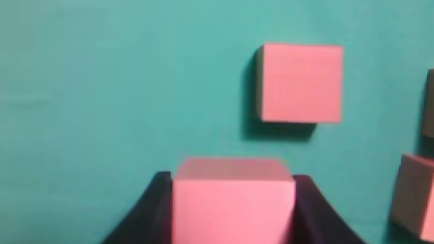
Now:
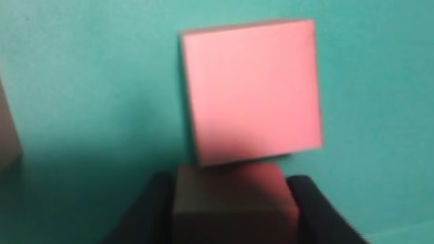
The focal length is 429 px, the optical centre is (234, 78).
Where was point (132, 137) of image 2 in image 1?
[388, 126]
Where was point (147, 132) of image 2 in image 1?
[397, 125]
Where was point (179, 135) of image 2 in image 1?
[415, 133]
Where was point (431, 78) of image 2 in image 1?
out of view
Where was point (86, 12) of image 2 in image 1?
[384, 47]
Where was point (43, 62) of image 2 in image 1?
[353, 69]
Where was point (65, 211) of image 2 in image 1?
[336, 160]
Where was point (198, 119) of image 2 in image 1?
out of view
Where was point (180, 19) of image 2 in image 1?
out of view
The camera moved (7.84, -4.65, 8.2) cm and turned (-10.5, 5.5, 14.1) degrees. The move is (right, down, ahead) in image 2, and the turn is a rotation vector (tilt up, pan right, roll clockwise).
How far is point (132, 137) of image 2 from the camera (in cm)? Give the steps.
Match in image 1: (388, 126)
Lens distortion: small
Without the rotation = (388, 126) rotated by (10.5, -5.5, -14.1) degrees = (341, 15)
Disparity in x = 341 - 132 = 209 px
Pixels from centre = 341 - 234 = 107 px
Depth = (focal length * move right - pixels from centre * move ahead) / disparity = (429 * 7.84 - 107 * 8.2) / 209 = (3363.36 - 877.4) / 209 = 2485.96 / 209 = 11.9 cm
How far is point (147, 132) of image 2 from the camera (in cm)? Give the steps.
Match in image 1: (397, 125)
Lens distortion: small
Without the rotation = (397, 125) rotated by (10.5, -5.5, -14.1) degrees = (349, 12)
Disparity in x = 349 - 147 = 202 px
Pixels from centre = 349 - 234 = 115 px
Depth = (focal length * move right - pixels from centre * move ahead) / disparity = (429 * 7.84 - 115 * 8.2) / 202 = (3363.36 - 943) / 202 = 2420.36 / 202 = 12.0 cm
